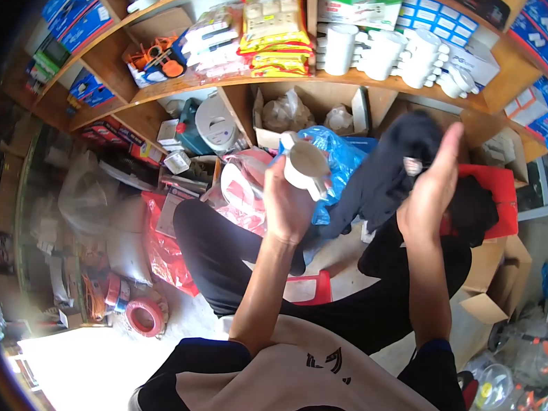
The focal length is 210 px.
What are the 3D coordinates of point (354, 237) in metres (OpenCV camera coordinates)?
(0.411, 0.165, 1.029)

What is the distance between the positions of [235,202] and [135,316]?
0.989 meters

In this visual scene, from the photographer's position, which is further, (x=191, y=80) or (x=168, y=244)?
(x=168, y=244)

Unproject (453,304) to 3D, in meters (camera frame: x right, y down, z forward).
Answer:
(0.981, 0.564, 0.773)

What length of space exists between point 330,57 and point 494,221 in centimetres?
66.9

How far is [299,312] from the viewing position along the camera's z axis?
502mm

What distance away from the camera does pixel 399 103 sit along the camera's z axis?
2.214ft

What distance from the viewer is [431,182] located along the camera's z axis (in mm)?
161

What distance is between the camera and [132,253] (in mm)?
1083

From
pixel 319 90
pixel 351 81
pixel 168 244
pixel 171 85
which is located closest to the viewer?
pixel 351 81

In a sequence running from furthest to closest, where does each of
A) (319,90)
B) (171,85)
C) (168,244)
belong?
1. (168,244)
2. (319,90)
3. (171,85)

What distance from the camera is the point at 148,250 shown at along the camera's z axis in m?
1.031

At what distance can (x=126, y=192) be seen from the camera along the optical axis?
111.0 cm

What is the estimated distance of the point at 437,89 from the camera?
41.5 centimetres

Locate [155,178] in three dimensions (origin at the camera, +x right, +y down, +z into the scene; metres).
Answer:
(-0.753, -0.169, 1.190)

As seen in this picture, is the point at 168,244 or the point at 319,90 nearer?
the point at 319,90

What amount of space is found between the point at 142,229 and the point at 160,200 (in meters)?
0.264

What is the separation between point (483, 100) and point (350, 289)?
1.009m

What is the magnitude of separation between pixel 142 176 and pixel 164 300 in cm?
78.7

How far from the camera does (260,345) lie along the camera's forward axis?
32.1 cm

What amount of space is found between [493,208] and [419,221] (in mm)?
551

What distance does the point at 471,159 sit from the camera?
1.981 ft
